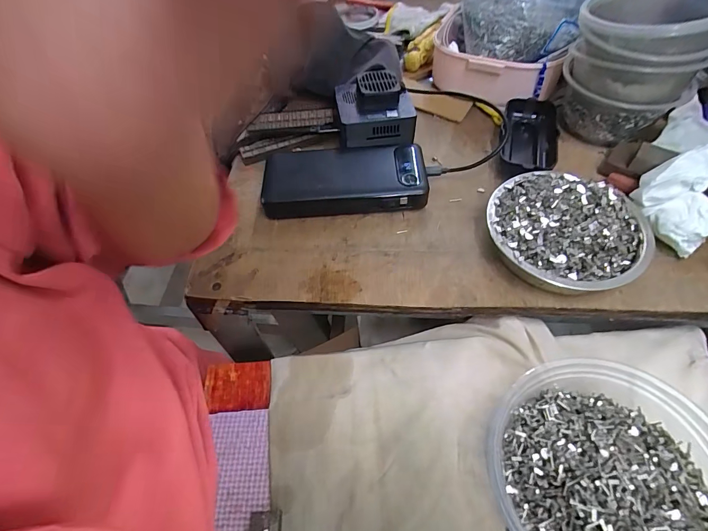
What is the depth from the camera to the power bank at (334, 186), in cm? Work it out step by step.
Opposite edges: (261, 189), (427, 177)
True span parallel to the image plane ≈ 16.1 cm
Apparent span = √((427 − 261)² + (189 − 177)²) = 166 px
Focal length ≈ 370 px
Distance = focal length × true span / apparent span = 370 × 16.1 / 166 = 35.9 cm
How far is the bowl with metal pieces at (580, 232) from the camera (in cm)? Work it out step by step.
Opposite edges: (489, 232), (652, 233)
True span parallel to the image plane ≈ 13.7 cm
Apparent span = √((652 − 489)² + (233 − 232)²) = 163 px
Distance = focal length × true span / apparent span = 370 × 13.7 / 163 = 31.1 cm
